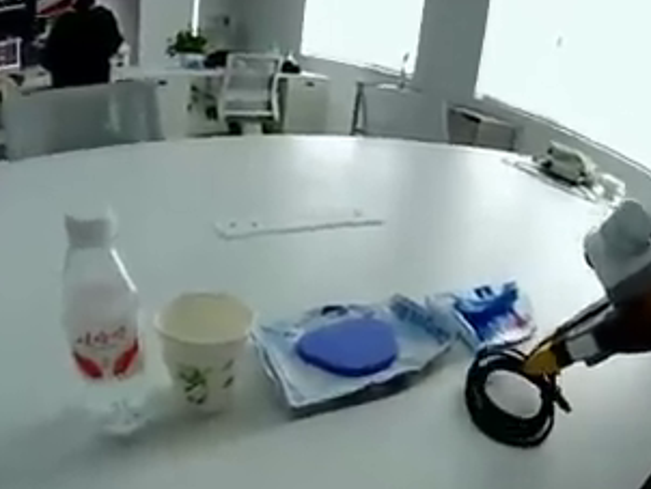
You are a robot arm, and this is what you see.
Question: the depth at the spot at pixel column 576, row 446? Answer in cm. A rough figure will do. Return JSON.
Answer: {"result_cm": 37}

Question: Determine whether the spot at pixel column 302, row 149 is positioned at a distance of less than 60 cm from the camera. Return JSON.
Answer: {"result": false}

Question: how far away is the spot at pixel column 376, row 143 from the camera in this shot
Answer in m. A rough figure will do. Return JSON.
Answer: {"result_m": 1.40}

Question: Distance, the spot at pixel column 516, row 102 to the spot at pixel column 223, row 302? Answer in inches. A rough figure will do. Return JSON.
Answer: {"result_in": 116}

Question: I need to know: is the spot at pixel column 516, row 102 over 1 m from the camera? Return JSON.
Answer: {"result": true}

